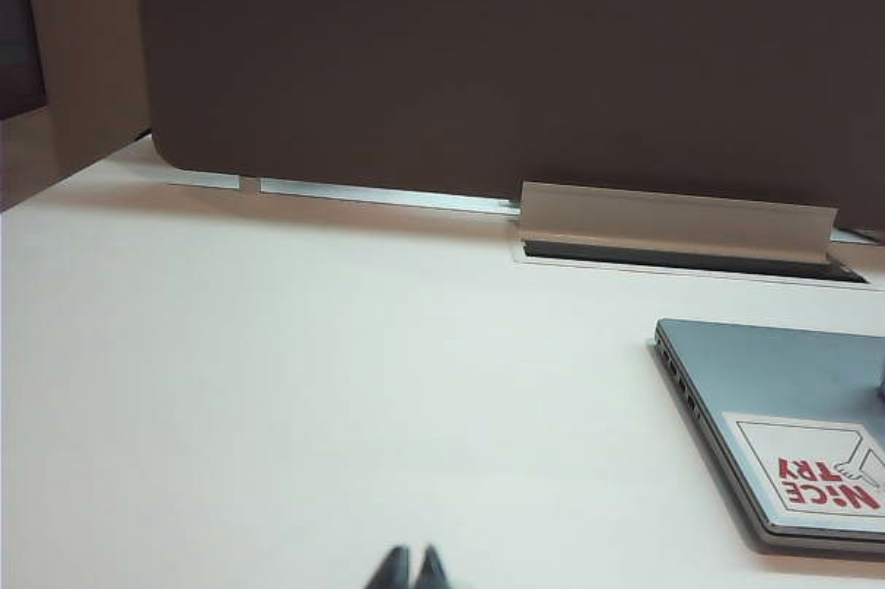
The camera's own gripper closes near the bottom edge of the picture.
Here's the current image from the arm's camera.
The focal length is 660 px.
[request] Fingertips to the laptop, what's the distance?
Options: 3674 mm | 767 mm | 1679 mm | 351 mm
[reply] 351 mm
